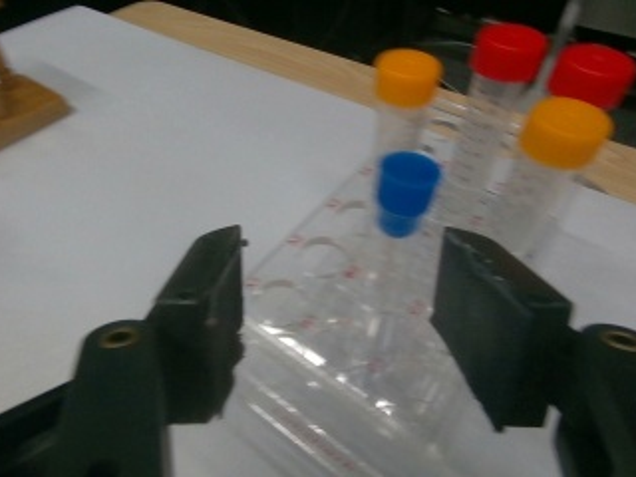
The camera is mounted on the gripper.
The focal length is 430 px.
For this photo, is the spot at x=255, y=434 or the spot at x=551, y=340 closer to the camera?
The spot at x=551, y=340.

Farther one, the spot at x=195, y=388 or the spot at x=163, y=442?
The spot at x=195, y=388.

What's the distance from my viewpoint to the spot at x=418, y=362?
13 cm.

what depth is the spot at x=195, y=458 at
17 cm.

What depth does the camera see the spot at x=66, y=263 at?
24 cm.

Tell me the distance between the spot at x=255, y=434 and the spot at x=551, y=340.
14 cm.

